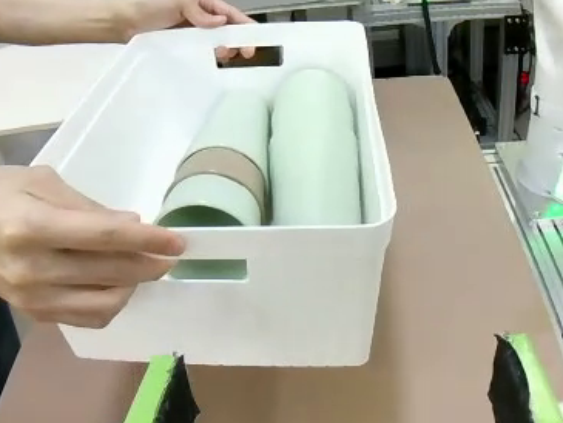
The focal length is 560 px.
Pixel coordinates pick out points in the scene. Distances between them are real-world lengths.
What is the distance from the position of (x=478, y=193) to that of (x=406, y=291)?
208mm

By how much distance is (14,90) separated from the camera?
1302 millimetres

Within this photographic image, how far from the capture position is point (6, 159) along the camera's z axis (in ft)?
6.807

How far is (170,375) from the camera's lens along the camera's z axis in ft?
0.405

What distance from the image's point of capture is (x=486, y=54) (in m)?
2.325

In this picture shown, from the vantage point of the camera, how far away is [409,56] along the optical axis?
2.550m

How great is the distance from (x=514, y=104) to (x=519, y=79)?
0.151 metres

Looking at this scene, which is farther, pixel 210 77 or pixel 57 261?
pixel 210 77

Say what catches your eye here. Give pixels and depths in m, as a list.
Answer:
- basket (252,314): 0.351 m

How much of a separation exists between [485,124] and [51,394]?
216.0 cm

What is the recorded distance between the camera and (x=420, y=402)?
50.1cm

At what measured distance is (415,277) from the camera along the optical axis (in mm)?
628

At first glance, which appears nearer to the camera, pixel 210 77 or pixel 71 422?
pixel 71 422

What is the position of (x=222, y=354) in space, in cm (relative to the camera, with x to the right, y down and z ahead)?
(-4.1, 10.0, 38.3)

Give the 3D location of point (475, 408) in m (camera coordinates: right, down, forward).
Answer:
(0.182, 0.186, 0.484)

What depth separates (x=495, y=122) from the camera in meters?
2.261

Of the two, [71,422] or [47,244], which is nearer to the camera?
[47,244]

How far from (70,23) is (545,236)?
781 mm
